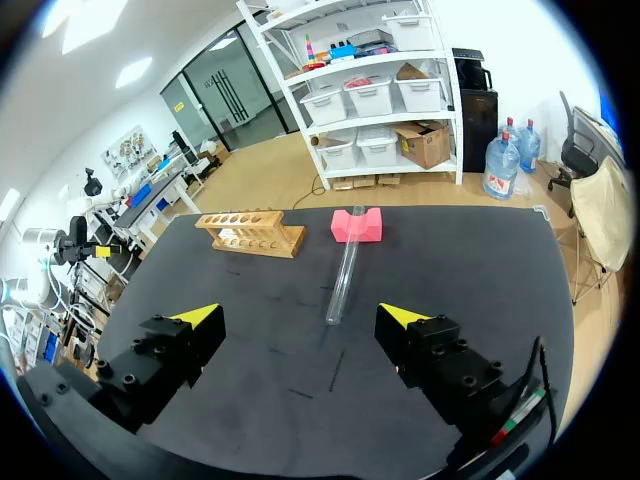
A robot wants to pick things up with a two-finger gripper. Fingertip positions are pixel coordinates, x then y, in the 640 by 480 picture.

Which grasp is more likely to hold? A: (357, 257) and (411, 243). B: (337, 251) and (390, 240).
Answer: B

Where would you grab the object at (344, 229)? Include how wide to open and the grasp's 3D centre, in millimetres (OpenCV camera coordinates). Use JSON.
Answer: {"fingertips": [[333, 240], [385, 238]], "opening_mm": 90, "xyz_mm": [87, 11, 346]}

